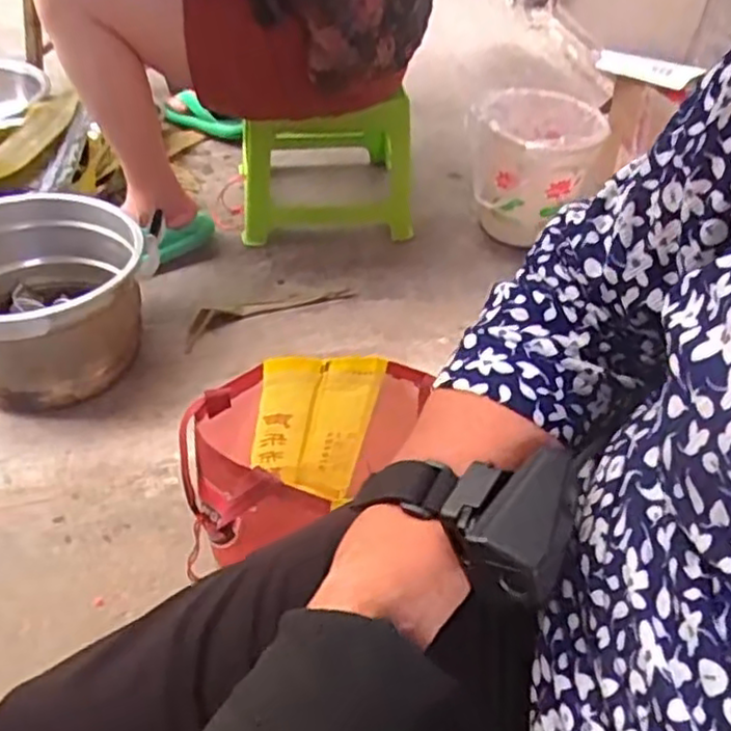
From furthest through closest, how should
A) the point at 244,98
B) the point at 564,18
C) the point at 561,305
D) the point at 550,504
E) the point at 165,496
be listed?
the point at 564,18, the point at 244,98, the point at 165,496, the point at 561,305, the point at 550,504

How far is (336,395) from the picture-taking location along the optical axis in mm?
761

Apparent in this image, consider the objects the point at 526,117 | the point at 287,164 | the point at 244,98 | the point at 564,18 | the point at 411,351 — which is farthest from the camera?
the point at 564,18

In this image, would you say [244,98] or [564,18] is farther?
[564,18]

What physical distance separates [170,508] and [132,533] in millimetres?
56

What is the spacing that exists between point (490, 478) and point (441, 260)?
1107 mm

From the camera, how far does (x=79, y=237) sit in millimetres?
1136

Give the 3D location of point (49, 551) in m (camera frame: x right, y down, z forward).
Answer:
(-0.382, 0.225, 0.880)

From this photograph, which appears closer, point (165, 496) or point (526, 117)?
point (165, 496)

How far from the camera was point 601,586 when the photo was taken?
11.68 inches

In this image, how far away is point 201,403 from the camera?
648 millimetres

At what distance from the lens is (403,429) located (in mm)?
784

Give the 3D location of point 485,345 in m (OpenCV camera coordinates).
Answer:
(0.060, -0.010, 0.364)

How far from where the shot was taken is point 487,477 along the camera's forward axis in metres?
0.31

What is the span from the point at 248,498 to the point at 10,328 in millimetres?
491

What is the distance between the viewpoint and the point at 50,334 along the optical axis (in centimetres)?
94.2

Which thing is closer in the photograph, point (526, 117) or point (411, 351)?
point (411, 351)

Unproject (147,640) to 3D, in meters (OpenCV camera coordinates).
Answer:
(-0.108, 0.137, 0.364)

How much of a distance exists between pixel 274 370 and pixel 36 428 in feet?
1.64

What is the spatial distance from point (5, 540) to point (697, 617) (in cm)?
84.9

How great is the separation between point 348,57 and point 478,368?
806 millimetres

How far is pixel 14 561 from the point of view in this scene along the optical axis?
2.836ft

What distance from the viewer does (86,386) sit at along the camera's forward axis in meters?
1.03
